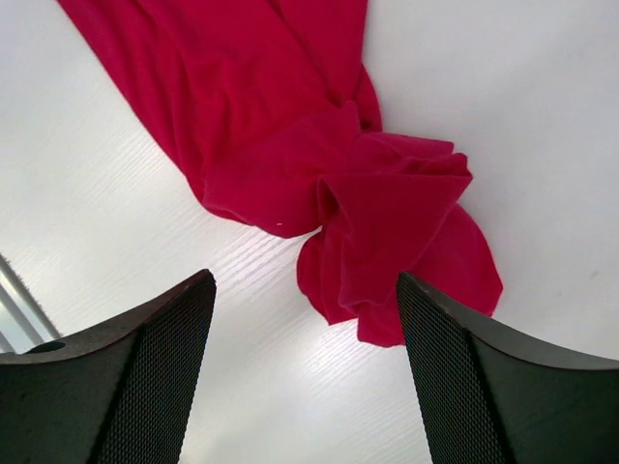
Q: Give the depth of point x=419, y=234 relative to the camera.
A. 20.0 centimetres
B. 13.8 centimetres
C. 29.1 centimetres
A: A
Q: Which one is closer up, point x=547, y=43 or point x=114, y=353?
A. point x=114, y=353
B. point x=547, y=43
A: A
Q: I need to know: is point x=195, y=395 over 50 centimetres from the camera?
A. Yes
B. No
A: B
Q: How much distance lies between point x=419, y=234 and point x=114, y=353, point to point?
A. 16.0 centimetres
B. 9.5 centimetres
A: A
